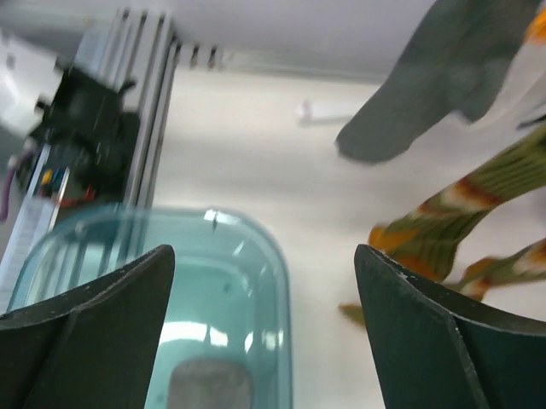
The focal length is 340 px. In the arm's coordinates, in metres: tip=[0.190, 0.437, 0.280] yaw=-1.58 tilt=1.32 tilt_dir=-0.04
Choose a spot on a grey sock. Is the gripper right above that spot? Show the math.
Grey sock: at (207, 383)
Going straight down, the gripper lands at: (234, 330)
Error right in the image ≈ -0.026 m
Error up in the image ≈ -0.053 m
Image right, in the arm's axes = (cos(yaw), sin(yaw)) = (cos(-1.58), sin(-1.58)) = (-0.009, -1.000)
Image up, in the arm's axes = (-sin(yaw), cos(yaw)) = (1.000, -0.009)
Move = error right × image right + error up × image up = -0.026 × (-0.009, -1.000) + (-0.053) × (1.000, -0.009) = (-0.053, 0.026) m
New position = tip + move = (0.190, 0.437) + (-0.053, 0.026) = (0.137, 0.463) m
Distance to move = √((-0.053)² + 0.026²) = 0.059 m
Lined up (within 0.02 m)? 0.059 ≥ 0.02, so no
